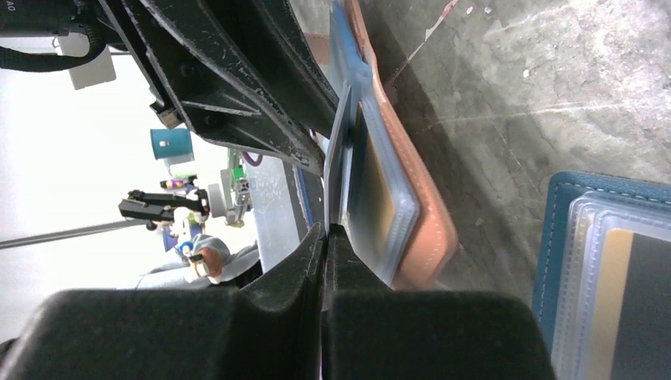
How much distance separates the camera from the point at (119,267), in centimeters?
245.0 centimeters
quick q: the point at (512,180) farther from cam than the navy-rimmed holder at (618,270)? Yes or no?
Yes
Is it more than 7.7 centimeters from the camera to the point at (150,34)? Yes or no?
Yes
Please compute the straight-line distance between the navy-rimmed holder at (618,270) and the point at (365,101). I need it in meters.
0.094 meters
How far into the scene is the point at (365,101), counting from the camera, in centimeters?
13.4 centimeters
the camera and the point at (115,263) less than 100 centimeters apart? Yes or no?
No
